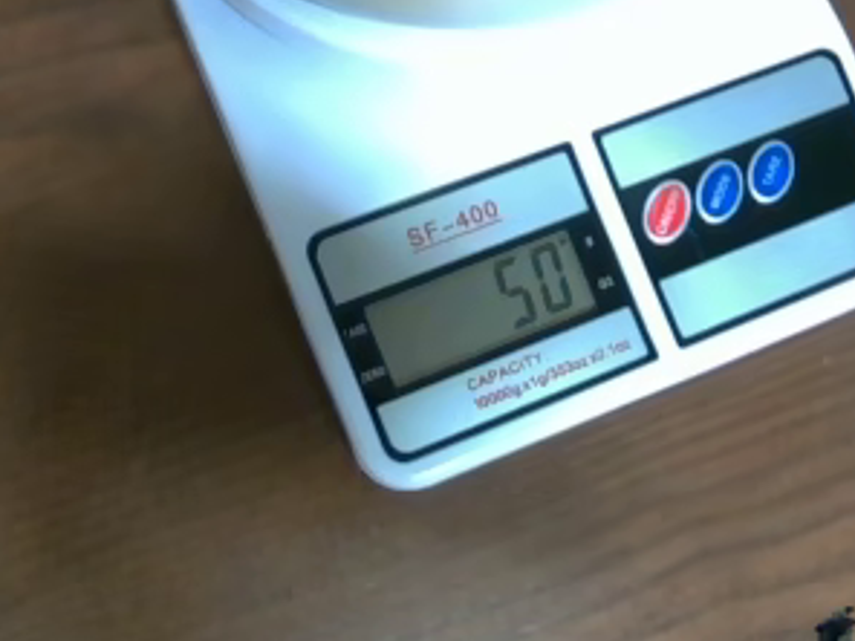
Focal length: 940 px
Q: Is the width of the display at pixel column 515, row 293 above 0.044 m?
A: no
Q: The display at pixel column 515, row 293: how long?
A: 0.051 m
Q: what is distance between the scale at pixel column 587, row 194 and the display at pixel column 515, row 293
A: 0.030 m
